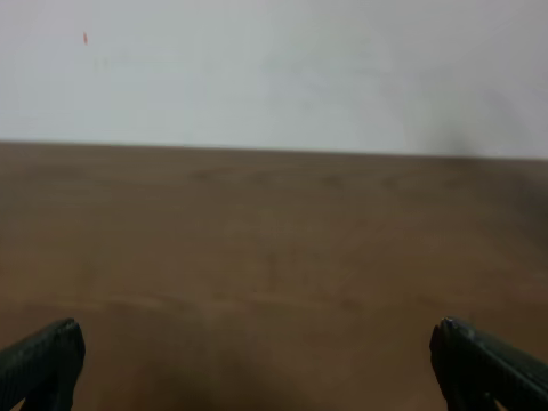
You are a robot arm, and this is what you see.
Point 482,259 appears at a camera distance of 44.8 cm.
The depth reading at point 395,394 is 29.6 cm.
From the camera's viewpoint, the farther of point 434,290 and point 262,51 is point 262,51.
